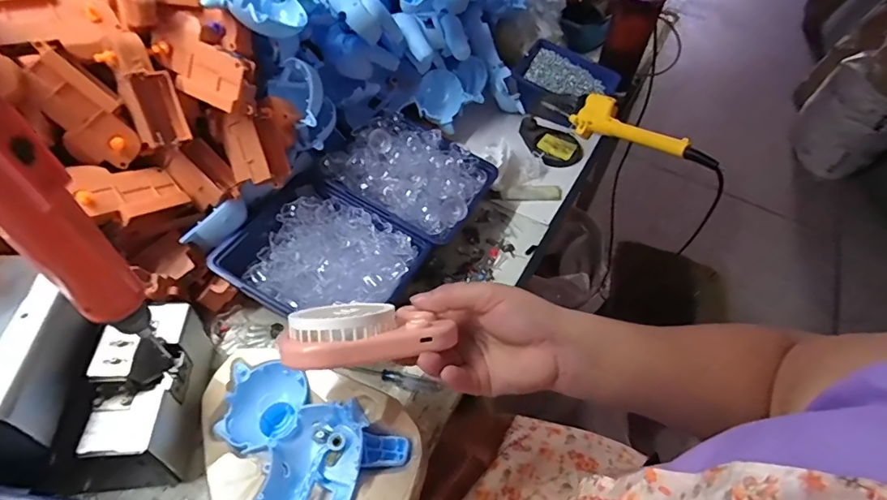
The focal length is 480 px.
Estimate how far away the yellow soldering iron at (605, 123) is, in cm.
53.6
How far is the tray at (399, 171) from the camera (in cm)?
53.0
